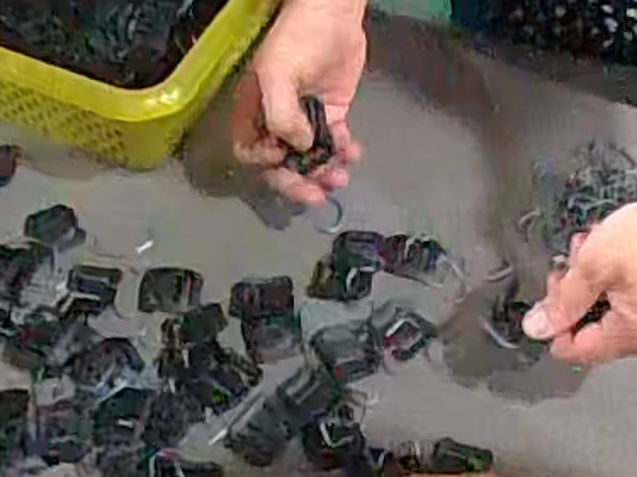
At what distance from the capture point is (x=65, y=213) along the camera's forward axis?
61.6 centimetres

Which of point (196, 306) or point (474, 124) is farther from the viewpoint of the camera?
point (474, 124)

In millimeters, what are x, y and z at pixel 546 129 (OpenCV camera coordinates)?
(166, -79, 683)

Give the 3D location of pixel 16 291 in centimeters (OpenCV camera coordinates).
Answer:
(-17.8, 3.0, 58.1)

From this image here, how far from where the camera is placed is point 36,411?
1.751 ft

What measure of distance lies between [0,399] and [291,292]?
0.174 m

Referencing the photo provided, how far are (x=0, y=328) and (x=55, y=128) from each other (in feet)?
0.501

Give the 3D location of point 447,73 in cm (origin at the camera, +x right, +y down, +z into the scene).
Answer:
(9.7, -12.4, 70.6)

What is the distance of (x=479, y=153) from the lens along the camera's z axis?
0.691 m

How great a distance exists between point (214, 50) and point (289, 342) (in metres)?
0.216

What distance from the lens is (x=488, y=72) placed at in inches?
28.12

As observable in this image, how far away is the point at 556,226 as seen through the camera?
63.5 centimetres

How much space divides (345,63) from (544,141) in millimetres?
169

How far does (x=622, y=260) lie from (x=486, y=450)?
13.3 centimetres

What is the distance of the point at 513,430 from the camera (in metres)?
0.544

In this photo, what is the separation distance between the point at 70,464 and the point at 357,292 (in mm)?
191

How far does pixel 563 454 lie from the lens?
1.750 feet

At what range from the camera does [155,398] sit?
54.0 centimetres

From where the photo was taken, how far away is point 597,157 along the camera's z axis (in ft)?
2.222
